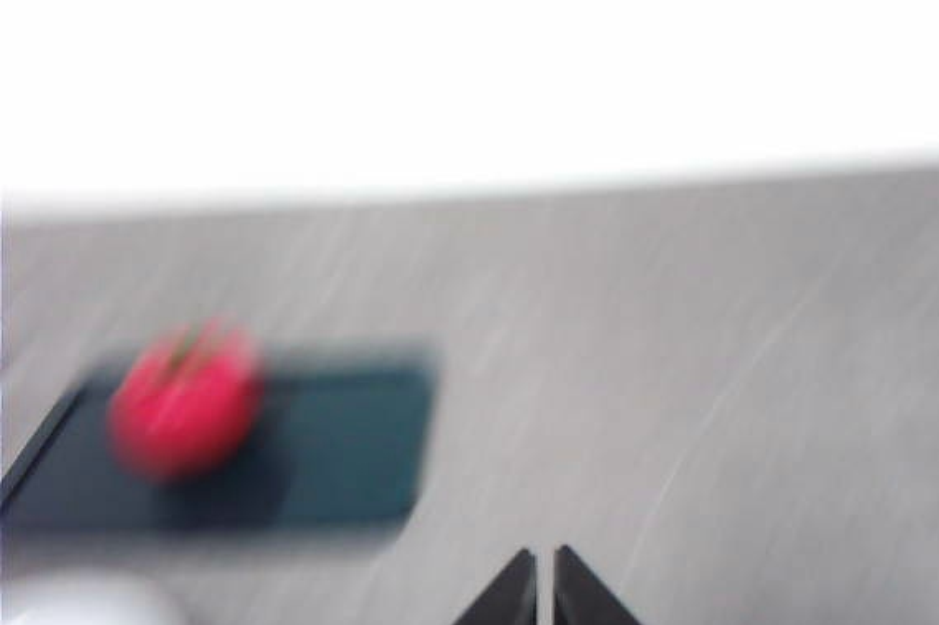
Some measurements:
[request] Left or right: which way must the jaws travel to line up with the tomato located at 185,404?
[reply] left
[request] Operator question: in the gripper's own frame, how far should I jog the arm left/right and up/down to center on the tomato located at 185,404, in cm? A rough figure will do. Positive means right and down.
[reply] (-19, 7)
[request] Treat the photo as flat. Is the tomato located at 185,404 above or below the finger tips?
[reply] above
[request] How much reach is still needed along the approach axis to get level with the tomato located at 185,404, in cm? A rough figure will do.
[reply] 26
